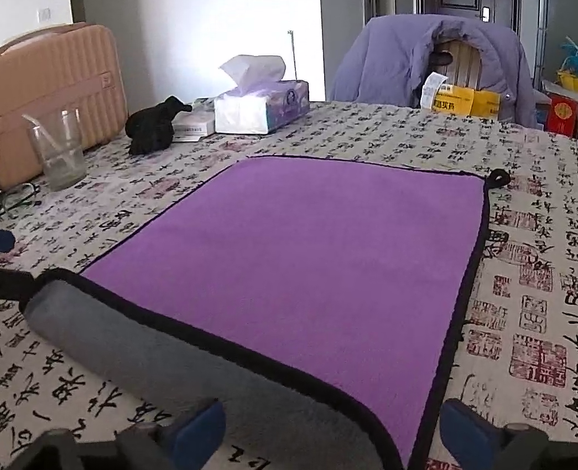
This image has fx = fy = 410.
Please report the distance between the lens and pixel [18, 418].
Pixel [18, 418] has a depth from the camera of 198 mm.
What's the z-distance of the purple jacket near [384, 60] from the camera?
In this image, the depth of the purple jacket near [384, 60] is roughly 1064 mm.
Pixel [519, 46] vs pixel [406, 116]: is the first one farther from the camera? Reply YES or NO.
YES
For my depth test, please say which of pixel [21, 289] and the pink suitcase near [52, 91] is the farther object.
From the camera's viewpoint, the farther of pixel [21, 289] and the pink suitcase near [52, 91] is the pink suitcase near [52, 91].
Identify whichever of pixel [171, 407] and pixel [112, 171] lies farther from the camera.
Comparing how far pixel [171, 407] and pixel [112, 171] are from the camera, the farther is pixel [112, 171].
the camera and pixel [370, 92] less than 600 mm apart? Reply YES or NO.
NO
